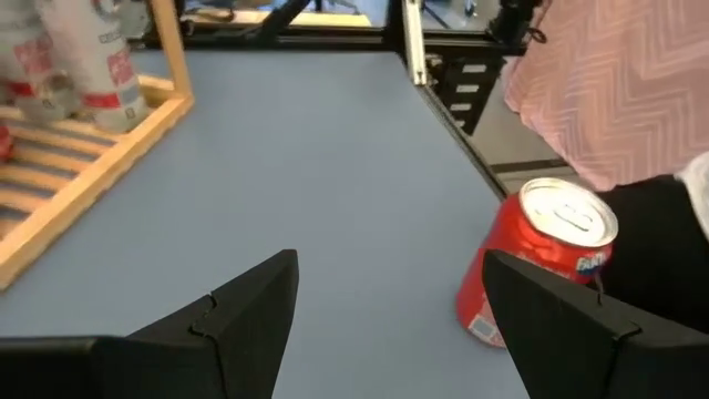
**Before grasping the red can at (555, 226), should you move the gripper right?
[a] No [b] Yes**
b

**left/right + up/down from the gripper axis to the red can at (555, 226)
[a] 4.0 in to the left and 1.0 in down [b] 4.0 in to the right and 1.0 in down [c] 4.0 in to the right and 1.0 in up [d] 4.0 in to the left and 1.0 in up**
b

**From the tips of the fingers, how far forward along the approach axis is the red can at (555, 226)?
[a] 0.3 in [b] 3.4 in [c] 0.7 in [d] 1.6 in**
b

